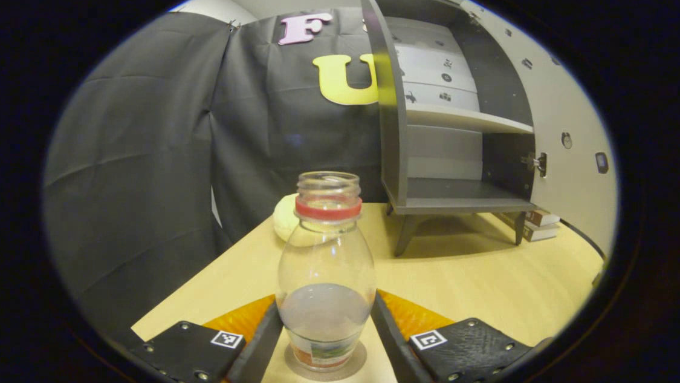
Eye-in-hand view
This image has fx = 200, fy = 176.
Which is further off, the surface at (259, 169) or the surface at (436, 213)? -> the surface at (259, 169)
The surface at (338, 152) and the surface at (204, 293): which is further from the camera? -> the surface at (338, 152)
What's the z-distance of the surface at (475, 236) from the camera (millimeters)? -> approximately 444 millimetres
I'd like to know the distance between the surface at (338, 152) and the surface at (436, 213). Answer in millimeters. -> approximately 482 millimetres
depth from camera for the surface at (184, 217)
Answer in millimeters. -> approximately 572 millimetres
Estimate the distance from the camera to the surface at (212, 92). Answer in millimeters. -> approximately 649 millimetres
